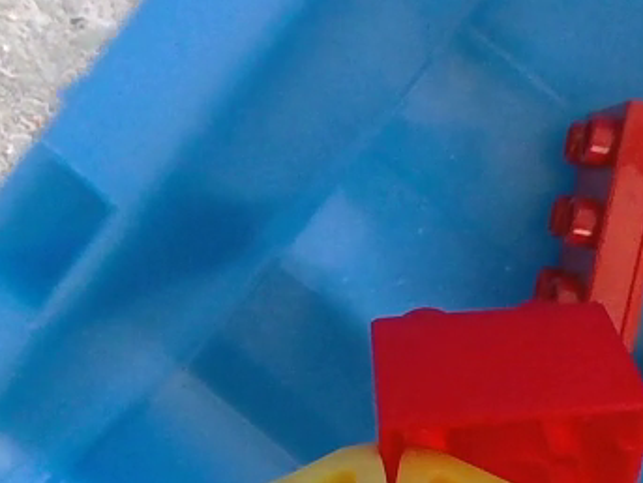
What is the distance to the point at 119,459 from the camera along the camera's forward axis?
0.136 m

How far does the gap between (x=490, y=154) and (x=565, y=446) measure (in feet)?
0.279

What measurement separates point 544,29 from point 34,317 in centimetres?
13.2

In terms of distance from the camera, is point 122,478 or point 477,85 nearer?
point 122,478

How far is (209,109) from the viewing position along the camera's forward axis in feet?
0.201

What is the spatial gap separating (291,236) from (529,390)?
0.285ft

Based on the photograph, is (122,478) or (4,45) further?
(4,45)

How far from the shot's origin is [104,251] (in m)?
0.064

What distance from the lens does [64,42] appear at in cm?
17.7

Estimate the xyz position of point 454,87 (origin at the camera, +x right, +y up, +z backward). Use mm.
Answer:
(30, 35, -162)

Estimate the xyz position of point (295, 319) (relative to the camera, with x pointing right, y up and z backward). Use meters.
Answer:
(-0.006, -0.018, -0.171)

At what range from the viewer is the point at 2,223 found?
0.063 m

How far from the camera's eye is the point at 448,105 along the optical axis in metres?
0.163

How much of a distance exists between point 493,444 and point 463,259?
0.078 m

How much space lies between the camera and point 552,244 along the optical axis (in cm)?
16.2

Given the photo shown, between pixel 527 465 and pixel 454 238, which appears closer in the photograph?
pixel 527 465

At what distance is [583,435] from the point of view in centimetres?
8.9

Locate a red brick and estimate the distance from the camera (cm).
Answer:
(512, 405), 8.9 cm
